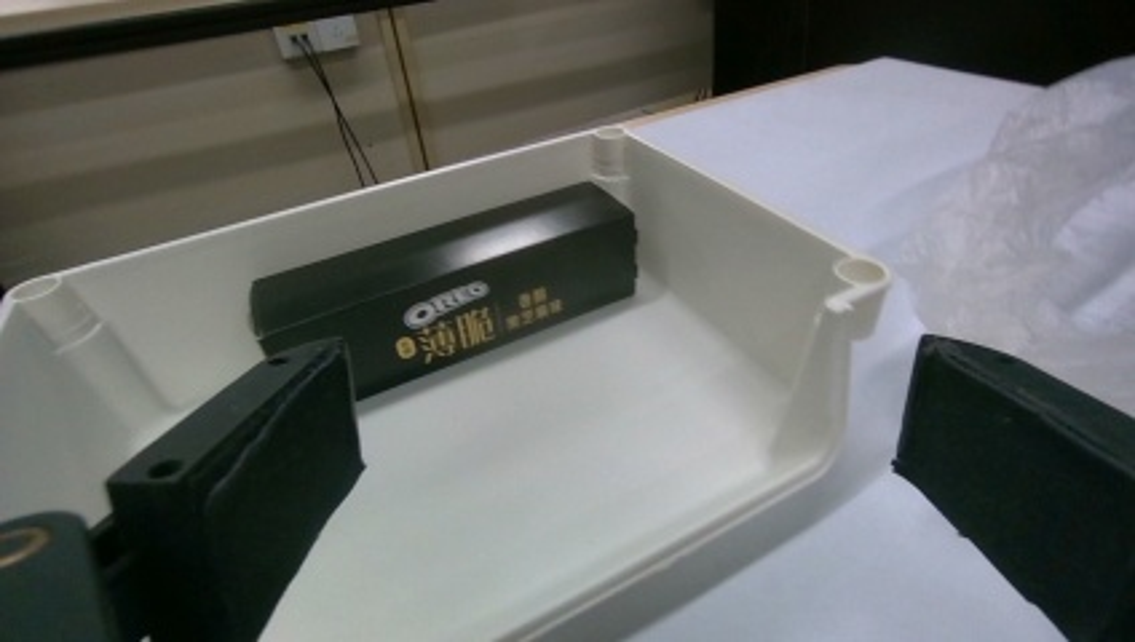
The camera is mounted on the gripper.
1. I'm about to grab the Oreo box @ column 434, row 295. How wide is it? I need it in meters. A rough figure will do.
0.07 m
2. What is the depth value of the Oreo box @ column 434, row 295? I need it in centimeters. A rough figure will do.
27 cm
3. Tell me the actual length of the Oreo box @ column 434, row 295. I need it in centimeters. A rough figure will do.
18 cm
